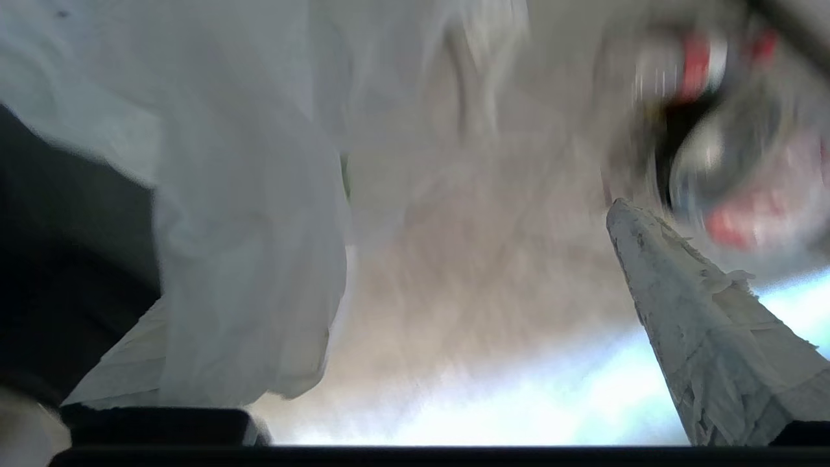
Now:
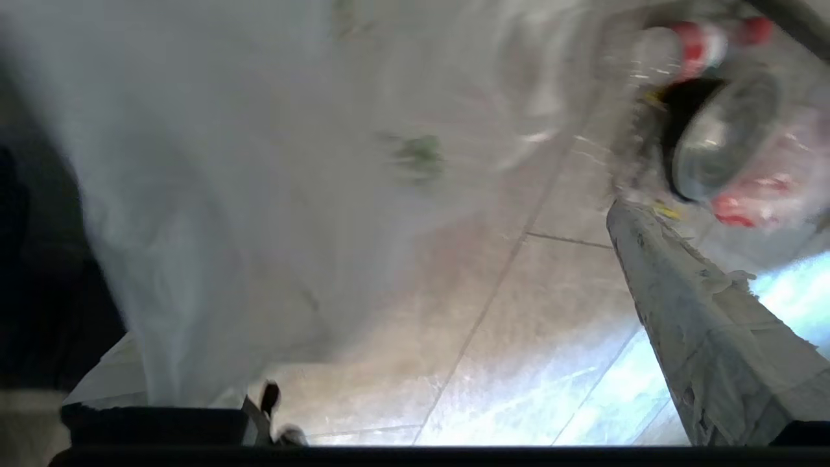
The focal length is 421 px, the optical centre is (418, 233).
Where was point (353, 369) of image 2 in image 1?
[333, 364]
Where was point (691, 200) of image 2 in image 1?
[684, 213]
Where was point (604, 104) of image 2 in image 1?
[601, 112]
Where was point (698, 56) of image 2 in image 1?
[699, 69]
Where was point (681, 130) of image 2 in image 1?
[678, 144]
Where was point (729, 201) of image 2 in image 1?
[722, 215]
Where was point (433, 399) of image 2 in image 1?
[413, 397]
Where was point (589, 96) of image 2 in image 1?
[586, 104]
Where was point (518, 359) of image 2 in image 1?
[501, 360]
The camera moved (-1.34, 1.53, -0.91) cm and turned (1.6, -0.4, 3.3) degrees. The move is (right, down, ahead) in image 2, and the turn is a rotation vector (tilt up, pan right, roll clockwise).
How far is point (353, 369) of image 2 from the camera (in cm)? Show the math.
In image 1: (333, 364)
Lens distortion: small
With the camera's turn undone = (333, 364) rotated by (-1.6, 0.4, -3.3) degrees = (343, 381)
Parallax in y = 381 − 369 = 12 px
Pixels from centre = 381 − 233 = 148 px
Depth = (focal length × move down − pixels from centre × move ahead) / parallax = (421 × 1.53 − 148 × (-0.91)) / 12 = (644.13 − (-134.68)) / 12 = 778.81 / 12 = 64.9 cm
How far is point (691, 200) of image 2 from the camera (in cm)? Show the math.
In image 1: (684, 213)
Lens distortion: small
With the camera's turn undone = (684, 213) rotated by (-1.6, 0.4, -3.3) degrees = (686, 209)
Parallax in y = 209 − 200 = 9 px, too small to triangulate
Estimated depth ≈ 57.3 cm
